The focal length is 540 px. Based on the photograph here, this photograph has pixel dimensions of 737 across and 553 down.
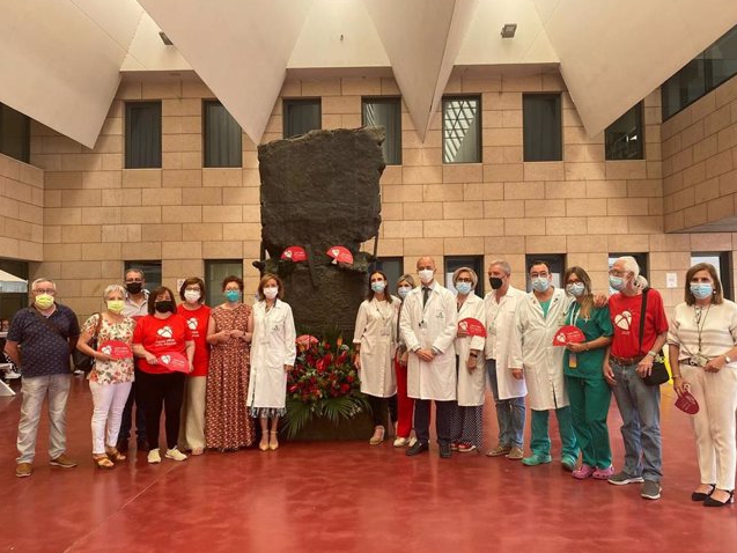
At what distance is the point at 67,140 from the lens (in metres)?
11.7

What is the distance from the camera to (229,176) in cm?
1160

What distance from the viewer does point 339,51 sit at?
36.7ft

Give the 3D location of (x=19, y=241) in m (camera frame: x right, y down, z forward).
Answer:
(-6.91, -0.69, 10.88)

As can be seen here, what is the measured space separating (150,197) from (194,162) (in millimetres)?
1181

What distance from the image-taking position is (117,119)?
1173cm

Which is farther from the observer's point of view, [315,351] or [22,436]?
[315,351]

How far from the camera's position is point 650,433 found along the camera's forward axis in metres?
3.55

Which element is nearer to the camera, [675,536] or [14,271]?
[675,536]

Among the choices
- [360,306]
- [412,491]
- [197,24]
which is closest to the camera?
[412,491]

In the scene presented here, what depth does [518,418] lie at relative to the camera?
4.57 metres

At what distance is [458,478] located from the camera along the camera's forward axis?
156 inches

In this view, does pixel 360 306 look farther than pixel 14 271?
No

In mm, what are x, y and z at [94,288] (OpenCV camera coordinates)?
(-5762, 259, 11527)

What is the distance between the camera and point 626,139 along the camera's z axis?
11595 mm

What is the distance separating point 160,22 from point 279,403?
605 cm

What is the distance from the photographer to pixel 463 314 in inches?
182

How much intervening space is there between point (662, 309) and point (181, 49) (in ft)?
25.0

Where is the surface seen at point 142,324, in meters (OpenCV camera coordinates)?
(-1.87, 0.40, 4.54)

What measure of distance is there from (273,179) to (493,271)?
252 cm

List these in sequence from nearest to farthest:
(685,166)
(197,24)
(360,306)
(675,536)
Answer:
(675,536), (360,306), (197,24), (685,166)

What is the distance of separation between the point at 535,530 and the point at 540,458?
1382 mm

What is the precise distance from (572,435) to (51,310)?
426 cm
